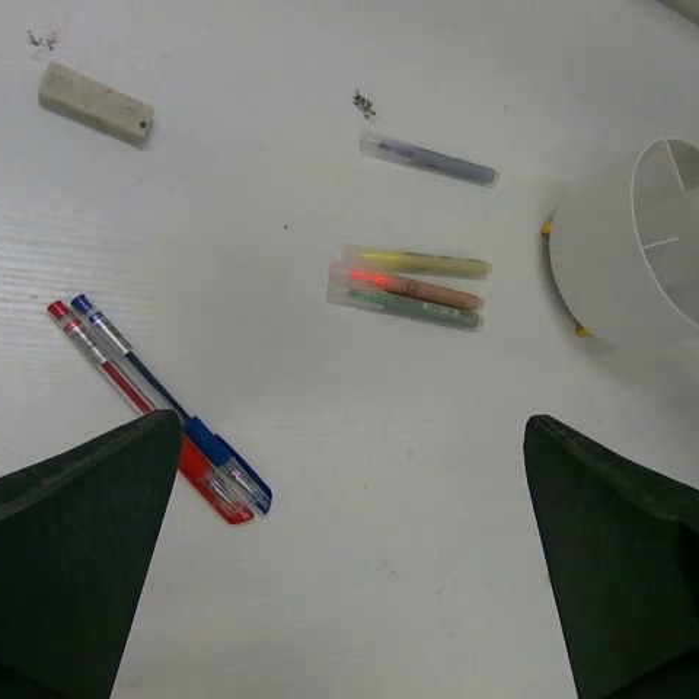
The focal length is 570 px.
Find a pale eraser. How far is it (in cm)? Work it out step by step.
Location: (95, 102)
Edge pixels: (87, 126), (105, 84)
Size in pixels = √((105 - 87)² + (126 - 84)²) = 46 px
Physical size ≈ 2.4 cm
Distance from the camera = focal length · physical size / size in pixels = 570 · 2.4 / 46 = 29.7 cm
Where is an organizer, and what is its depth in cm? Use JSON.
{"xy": [609, 277], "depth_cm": 39.7}
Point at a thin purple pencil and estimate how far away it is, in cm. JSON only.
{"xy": [430, 159], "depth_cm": 41.2}
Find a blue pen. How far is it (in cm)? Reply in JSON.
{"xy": [210, 443], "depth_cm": 30.0}
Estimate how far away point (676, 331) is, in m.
0.397
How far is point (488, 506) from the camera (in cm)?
38.8
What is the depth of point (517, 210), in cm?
45.6
